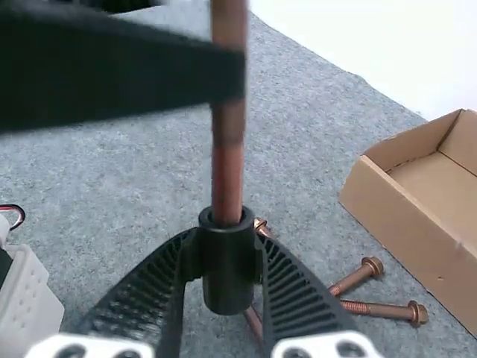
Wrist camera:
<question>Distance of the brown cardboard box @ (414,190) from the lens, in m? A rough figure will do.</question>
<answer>0.38 metres</answer>
